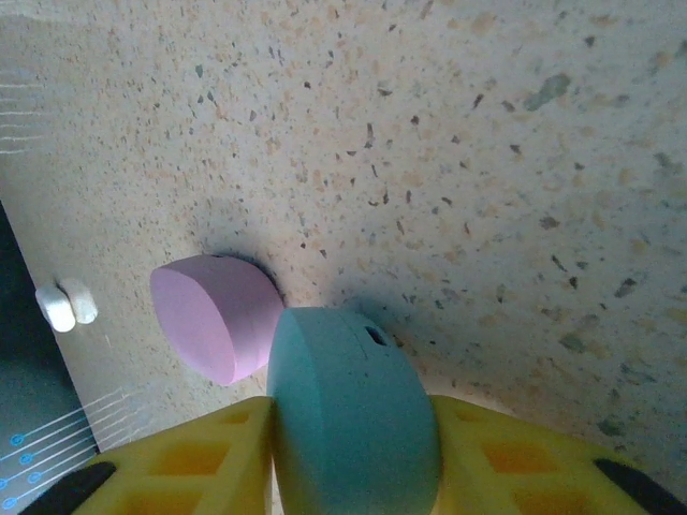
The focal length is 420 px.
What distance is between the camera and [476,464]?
0.06m

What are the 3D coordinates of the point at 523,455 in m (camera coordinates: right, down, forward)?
(0.030, 0.033, 0.071)

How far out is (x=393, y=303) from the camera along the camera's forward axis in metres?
0.10

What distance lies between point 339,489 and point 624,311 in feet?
0.18

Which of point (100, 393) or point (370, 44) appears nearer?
point (370, 44)

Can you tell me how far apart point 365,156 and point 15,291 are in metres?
0.75

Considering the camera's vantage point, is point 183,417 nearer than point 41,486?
Yes

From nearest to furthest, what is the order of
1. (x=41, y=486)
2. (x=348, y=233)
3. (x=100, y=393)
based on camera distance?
(x=348, y=233), (x=100, y=393), (x=41, y=486)

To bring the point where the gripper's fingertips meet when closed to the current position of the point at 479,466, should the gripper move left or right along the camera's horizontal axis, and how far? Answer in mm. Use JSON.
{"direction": "right", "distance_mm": 19}

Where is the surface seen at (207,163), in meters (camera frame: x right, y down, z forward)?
(-0.048, -0.035, 0.148)

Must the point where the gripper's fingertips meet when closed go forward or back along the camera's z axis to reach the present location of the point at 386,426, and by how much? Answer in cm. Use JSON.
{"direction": "back", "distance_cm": 1.9}

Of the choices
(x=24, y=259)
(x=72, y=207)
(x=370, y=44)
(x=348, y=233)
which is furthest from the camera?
(x=24, y=259)

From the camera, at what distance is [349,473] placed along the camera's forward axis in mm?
70

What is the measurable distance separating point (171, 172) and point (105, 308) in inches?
8.22

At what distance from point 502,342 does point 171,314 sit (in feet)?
0.37

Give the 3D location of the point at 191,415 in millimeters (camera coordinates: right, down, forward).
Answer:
(-94, 94, 256)

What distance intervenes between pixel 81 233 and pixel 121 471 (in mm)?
303

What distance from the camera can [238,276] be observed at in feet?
0.44

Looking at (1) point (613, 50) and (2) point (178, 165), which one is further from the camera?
(2) point (178, 165)

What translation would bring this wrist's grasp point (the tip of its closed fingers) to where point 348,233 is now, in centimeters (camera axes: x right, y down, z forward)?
(-0.1, -4.2, 1.6)

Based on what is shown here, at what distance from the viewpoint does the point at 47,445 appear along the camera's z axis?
0.68m

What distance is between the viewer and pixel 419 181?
89 mm

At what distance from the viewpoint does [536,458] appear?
6.9 centimetres

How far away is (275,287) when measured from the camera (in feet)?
0.46

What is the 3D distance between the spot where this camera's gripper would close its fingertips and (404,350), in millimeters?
24

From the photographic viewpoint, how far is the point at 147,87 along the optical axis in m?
0.16
